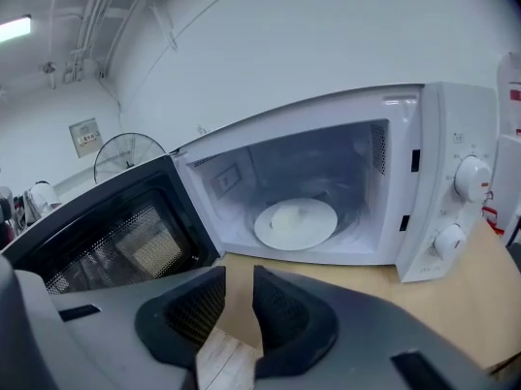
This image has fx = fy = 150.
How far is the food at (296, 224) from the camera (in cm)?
27.1
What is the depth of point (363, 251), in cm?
16.9
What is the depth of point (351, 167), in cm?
33.2
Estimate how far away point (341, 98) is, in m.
0.105
